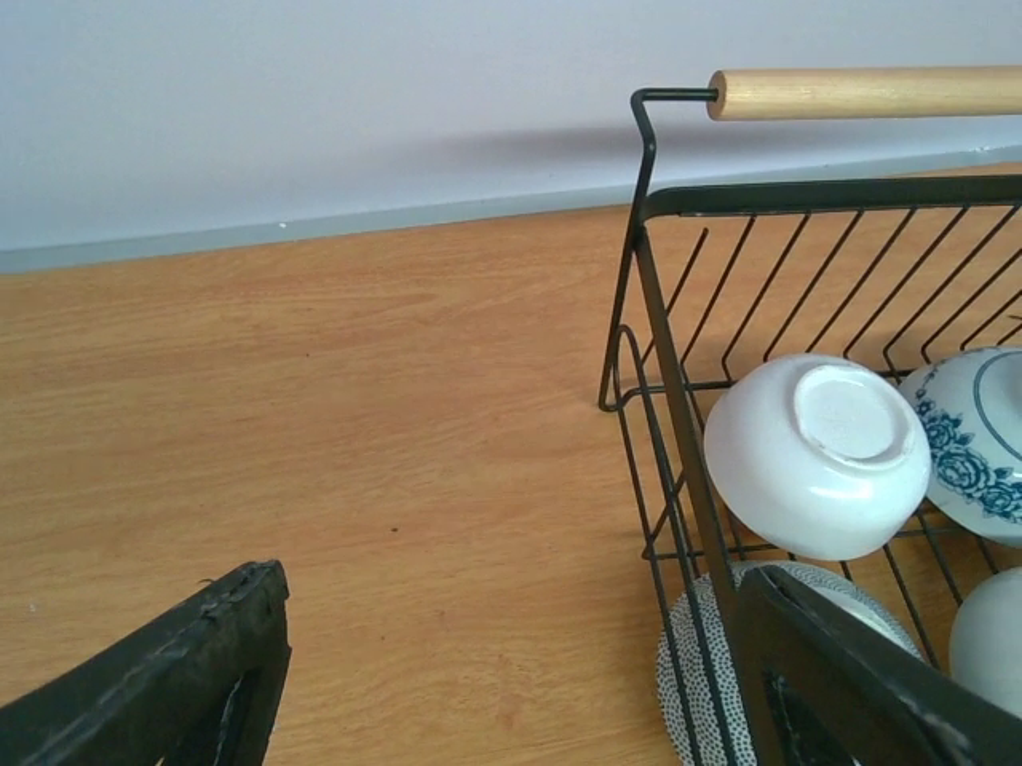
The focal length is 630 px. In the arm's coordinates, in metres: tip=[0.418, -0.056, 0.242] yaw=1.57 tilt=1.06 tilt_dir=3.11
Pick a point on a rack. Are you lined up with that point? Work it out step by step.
Rack: at (864, 91)
Spot straight below the gripper: (477, 737)
Gap right in the image ≈ 0.136 m
Gap up in the image ≈ 0.202 m
Image right, in the arm's axes = (cos(yaw), sin(yaw)) = (cos(1.57), sin(1.57)) = (0.001, 1.000)
Image up, in the arm's axes = (-sin(yaw), cos(yaw)) = (-1.000, 0.001)
Move = gap right × image right + gap up × image up = 0.136 × (0.001, 1.000) + 0.202 × (-1.000, 0.001) = (-0.202, 0.136) m
Target = tip + move = (0.418, -0.056) + (-0.202, 0.136) = (0.216, 0.080) m
Length of the move = √((-0.202)² + 0.136²) = 0.244 m
Lined up (within 0.02 m)? 0.244 ≥ 0.02, so no
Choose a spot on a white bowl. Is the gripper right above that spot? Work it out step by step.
White bowl: at (818, 450)
Spot straight below the gripper: (477, 737)
Gap right in the image ≈ 0.152 m
Gap up in the image ≈ 0.112 m
Image right, in the arm's axes = (cos(yaw), sin(yaw)) = (cos(1.57), sin(1.57)) = (0.001, 1.000)
Image up, in the arm's axes = (-sin(yaw), cos(yaw)) = (-1.000, 0.001)
Move = gap right × image right + gap up × image up = 0.152 × (0.001, 1.000) + 0.112 × (-1.000, 0.001) = (-0.112, 0.152) m
Target = tip + move = (0.418, -0.056) + (-0.112, 0.152) = (0.306, 0.096) m
Length of the move = √((-0.112)² + 0.152²) = 0.189 m
Lined up (within 0.02 m)? 0.189 ≥ 0.02, so no
